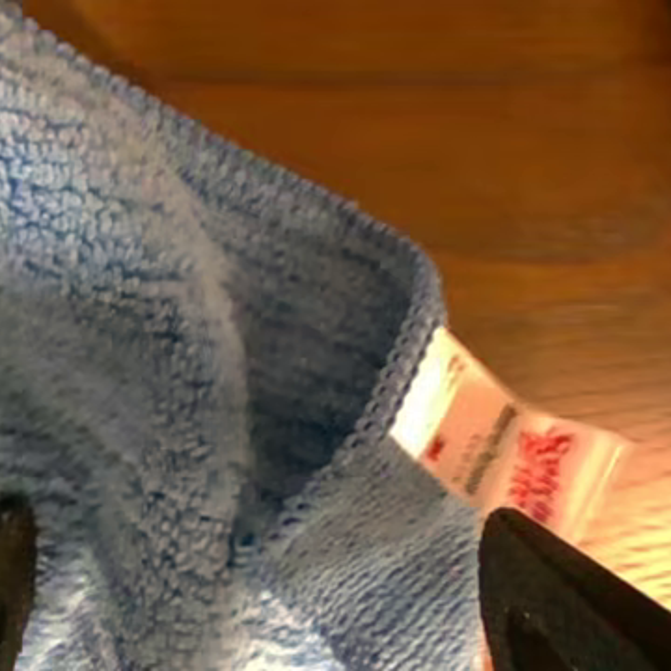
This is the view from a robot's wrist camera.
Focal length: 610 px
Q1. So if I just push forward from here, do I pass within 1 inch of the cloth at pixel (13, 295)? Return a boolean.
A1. false

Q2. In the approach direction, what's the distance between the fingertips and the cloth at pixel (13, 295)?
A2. Approximately 1.1 centimeters.

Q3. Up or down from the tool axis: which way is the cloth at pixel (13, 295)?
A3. Up.

